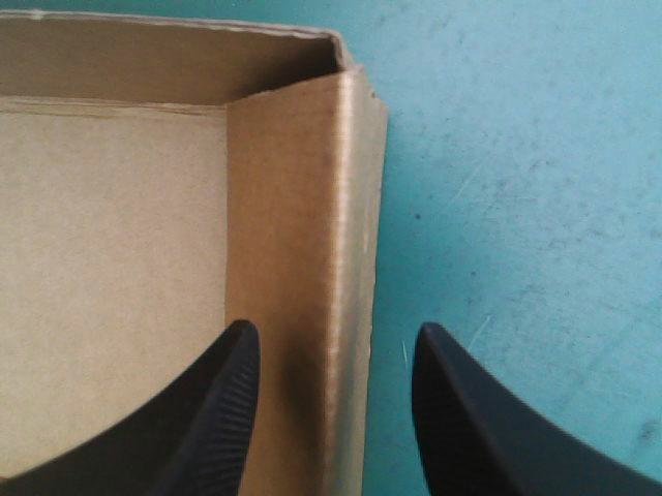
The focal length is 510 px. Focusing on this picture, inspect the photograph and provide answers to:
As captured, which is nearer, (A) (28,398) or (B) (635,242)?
(B) (635,242)

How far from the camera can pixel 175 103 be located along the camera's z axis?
0.682ft

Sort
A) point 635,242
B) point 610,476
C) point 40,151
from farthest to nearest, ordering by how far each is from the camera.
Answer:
point 40,151
point 635,242
point 610,476

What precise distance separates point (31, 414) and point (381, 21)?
229mm

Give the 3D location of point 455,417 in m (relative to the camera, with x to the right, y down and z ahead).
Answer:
(0.021, 0.033, 0.087)

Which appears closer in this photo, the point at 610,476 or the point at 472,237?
the point at 610,476

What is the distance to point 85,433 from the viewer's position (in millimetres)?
231

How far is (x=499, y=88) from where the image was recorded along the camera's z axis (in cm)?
19.3

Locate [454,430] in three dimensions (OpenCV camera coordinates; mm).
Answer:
(21, 35, 88)

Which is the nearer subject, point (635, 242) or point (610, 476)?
point (610, 476)

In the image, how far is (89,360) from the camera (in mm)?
227

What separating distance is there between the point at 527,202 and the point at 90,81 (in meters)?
0.17

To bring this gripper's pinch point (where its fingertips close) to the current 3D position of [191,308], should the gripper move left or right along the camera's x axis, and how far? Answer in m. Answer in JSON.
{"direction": "left", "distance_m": 0.060}

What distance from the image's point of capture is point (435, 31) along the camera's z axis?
195mm

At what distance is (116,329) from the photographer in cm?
22.4

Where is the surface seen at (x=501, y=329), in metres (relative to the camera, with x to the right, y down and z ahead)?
(0.067, 0.041, 0.200)

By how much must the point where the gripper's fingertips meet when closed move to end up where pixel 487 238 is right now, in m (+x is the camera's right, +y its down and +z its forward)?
(0.060, -0.027, 0.076)

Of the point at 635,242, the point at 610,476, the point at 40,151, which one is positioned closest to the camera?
the point at 610,476

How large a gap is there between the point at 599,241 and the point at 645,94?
5.5 cm

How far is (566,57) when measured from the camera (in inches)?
7.45

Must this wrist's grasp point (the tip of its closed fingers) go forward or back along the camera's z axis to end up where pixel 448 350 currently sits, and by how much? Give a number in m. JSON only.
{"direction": "back", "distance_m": 0.019}

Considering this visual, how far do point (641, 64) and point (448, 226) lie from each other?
89mm

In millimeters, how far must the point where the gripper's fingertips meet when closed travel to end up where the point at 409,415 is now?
103

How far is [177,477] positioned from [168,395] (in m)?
0.02

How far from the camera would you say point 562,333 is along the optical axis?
0.20 metres

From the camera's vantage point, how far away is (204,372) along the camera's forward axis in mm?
92

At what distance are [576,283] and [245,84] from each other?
142 millimetres
